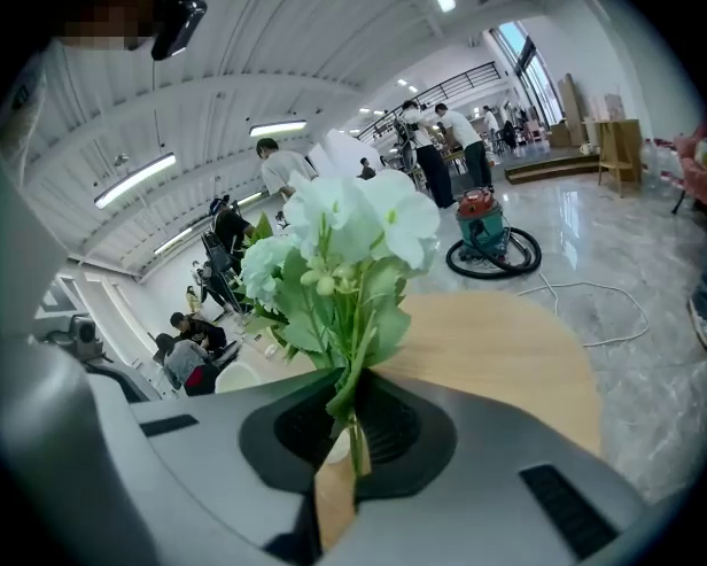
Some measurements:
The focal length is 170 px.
### how far is pixel (499, 263) from pixel (304, 209) in real life
Use centimetres. Leave out the unit.
103.5

### how far behind pixel (366, 294), depth-wise, is pixel (204, 193) in centimetres? Leave out the unit.
304.3

### Give me the direct distance from pixel (366, 294) to pixel (436, 266). Use centimetres. Leave out the unit.
136.1

### What is the distance between the camera and pixel (304, 209) in centimetres? Leave out the unit.
9.7

